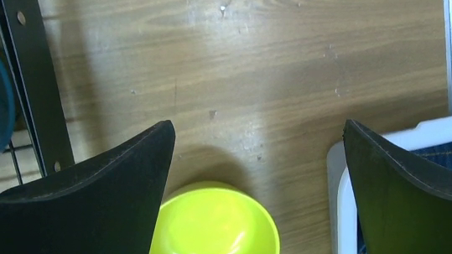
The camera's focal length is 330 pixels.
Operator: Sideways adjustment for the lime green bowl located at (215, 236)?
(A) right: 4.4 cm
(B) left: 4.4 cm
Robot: B
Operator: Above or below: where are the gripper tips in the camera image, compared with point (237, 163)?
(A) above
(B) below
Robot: A
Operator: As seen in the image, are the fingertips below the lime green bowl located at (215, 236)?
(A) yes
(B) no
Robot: B
